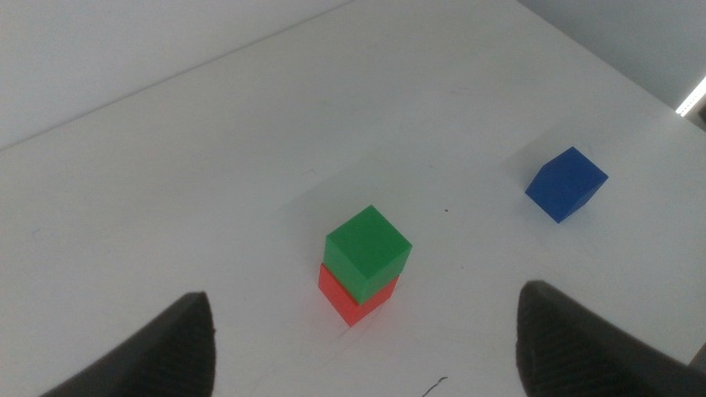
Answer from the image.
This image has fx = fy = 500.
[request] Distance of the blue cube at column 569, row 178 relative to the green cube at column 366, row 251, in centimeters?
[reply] As the crow flies, the green cube at column 366, row 251 to the blue cube at column 569, row 178 is 25.9 cm.
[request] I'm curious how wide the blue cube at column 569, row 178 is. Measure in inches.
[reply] A gripper closing on the blue cube at column 569, row 178 needs an opening of about 2.7 in.
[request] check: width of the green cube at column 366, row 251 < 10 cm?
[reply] Yep.
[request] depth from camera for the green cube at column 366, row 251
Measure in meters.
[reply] In this image, the depth of the green cube at column 366, row 251 is roughly 0.391 m.
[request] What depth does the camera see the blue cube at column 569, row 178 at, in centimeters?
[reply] The blue cube at column 569, row 178 is at a depth of 52.2 cm.
